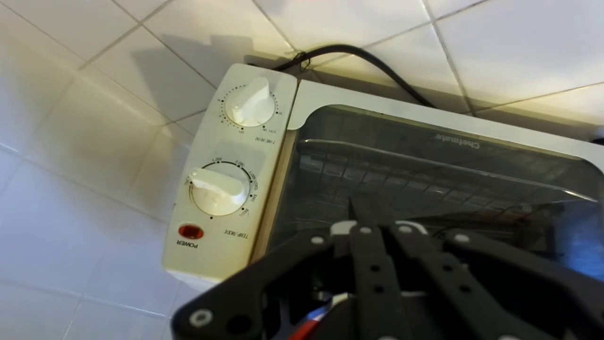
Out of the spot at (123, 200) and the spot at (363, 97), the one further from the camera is the spot at (123, 200).
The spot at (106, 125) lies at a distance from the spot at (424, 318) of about 427 mm.
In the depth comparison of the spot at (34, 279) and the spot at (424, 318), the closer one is the spot at (424, 318).
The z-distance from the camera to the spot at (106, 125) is 410 mm.
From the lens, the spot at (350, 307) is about 89 mm away.
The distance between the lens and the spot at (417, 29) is 255 mm.
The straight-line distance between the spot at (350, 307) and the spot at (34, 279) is 378 mm.
